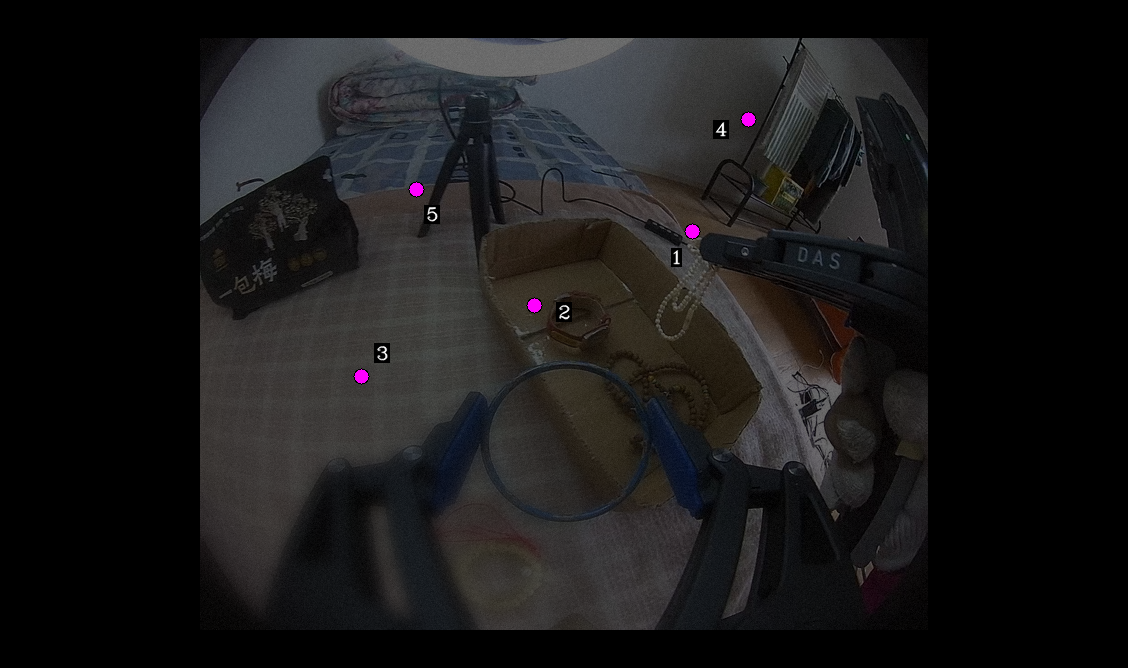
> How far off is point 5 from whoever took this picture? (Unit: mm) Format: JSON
{"answer_mm": 382}
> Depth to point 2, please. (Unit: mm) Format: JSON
{"answer_mm": 281}
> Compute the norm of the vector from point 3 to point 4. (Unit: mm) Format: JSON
{"answer_mm": 2428}
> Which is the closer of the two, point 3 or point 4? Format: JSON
{"answer": "point 3"}
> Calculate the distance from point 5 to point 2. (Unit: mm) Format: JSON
{"answer_mm": 316}
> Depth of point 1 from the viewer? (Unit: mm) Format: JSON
{"answer_mm": 1258}
